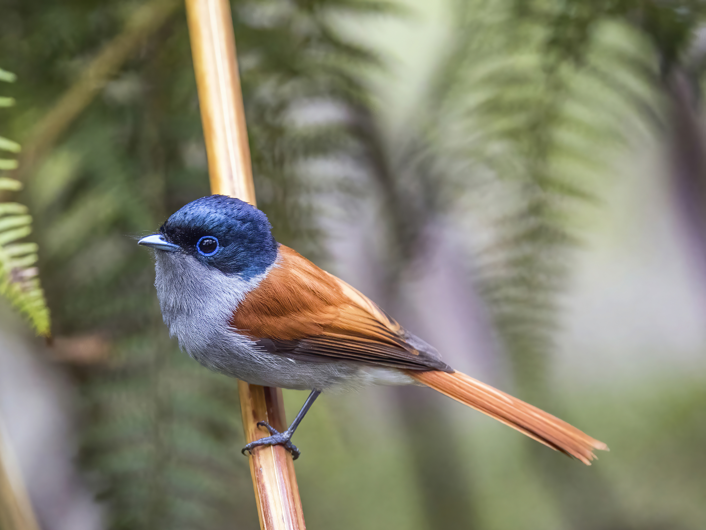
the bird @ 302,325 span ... 145 millimetres
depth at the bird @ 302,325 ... 250 millimetres
